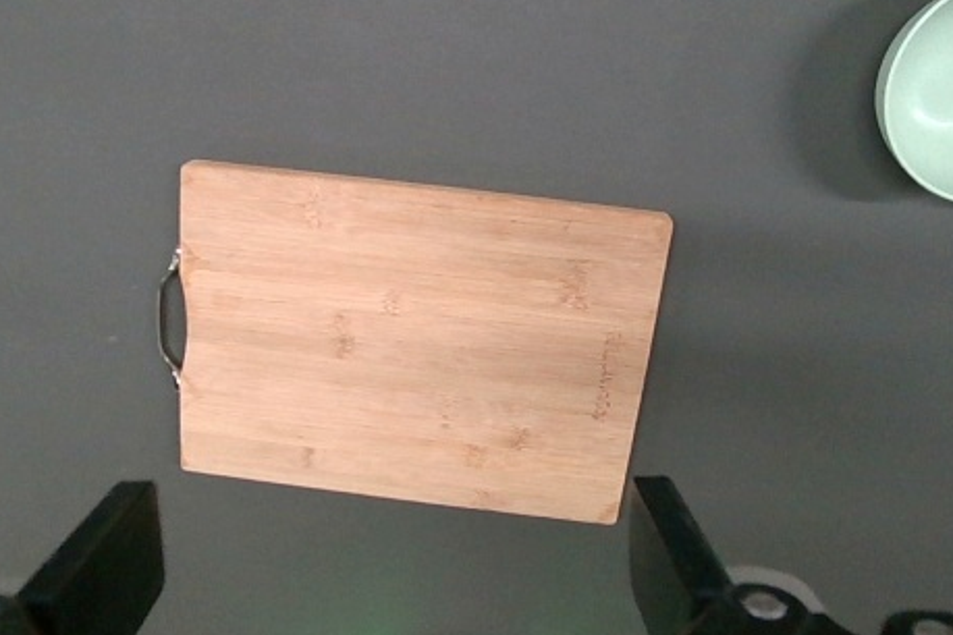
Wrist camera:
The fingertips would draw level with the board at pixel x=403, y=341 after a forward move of 397 mm.
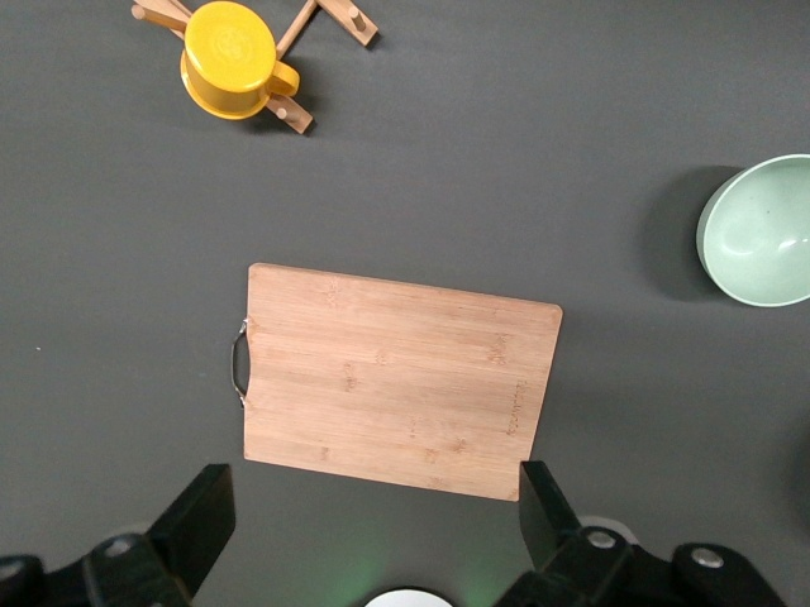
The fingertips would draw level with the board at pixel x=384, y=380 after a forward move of 373 mm.
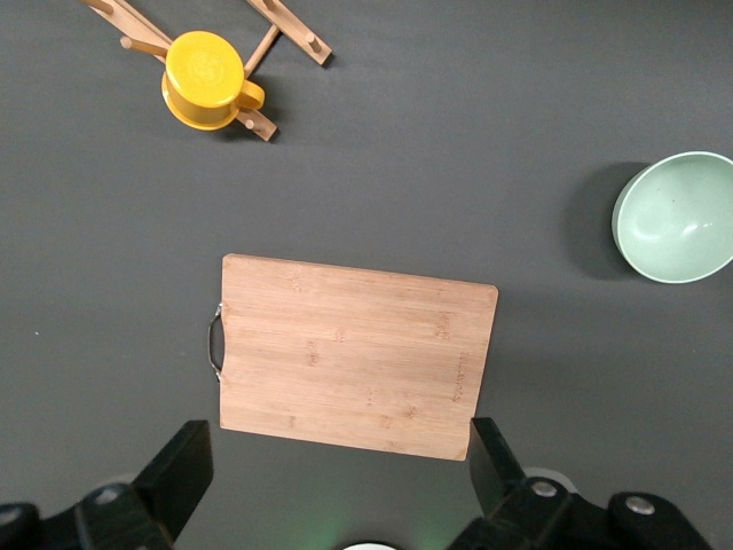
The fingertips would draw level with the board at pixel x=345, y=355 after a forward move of 385 mm.
